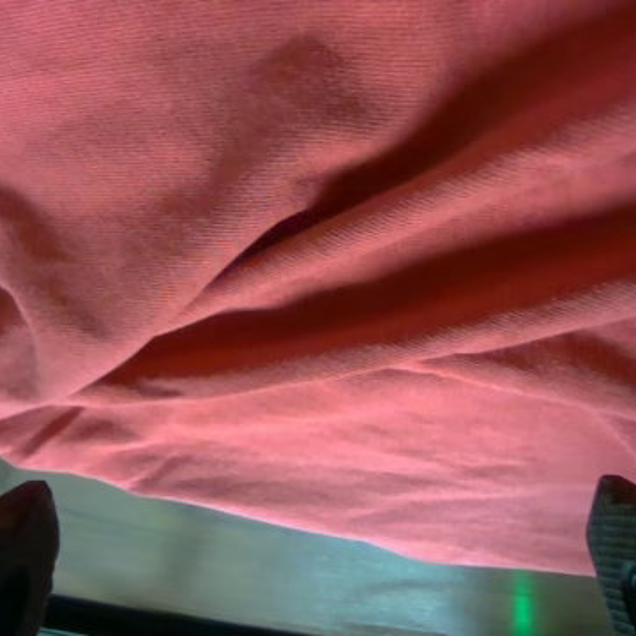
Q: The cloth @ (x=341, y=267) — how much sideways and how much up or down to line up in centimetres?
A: Right: 0.5 centimetres / up: 2.5 centimetres
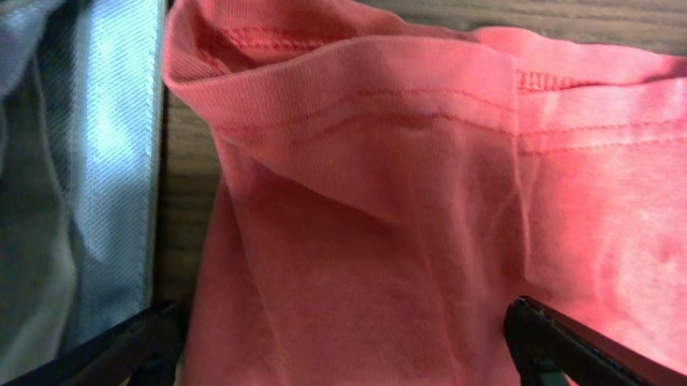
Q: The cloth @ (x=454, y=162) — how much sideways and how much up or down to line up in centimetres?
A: Right: 3.1 centimetres / up: 3.7 centimetres
